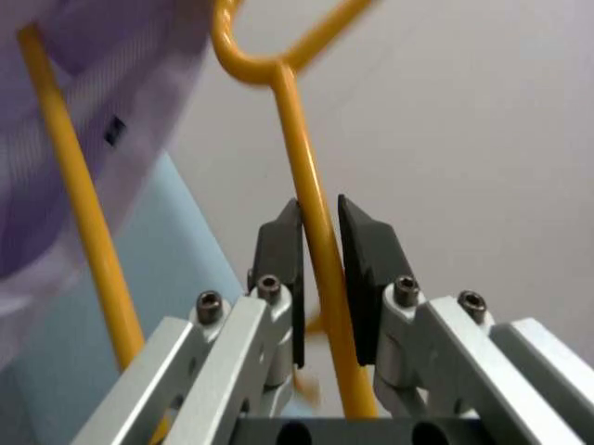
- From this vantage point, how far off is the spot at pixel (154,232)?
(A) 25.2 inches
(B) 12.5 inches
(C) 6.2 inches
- (A)
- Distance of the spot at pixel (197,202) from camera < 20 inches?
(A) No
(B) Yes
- (A)
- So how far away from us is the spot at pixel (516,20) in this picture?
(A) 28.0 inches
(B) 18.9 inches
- (A)
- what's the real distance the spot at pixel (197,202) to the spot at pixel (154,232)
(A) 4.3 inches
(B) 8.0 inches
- (A)
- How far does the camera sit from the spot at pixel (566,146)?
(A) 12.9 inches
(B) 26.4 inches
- (B)
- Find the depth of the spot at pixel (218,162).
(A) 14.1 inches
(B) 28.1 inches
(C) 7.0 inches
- (B)
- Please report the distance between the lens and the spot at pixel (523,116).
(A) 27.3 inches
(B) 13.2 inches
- (A)
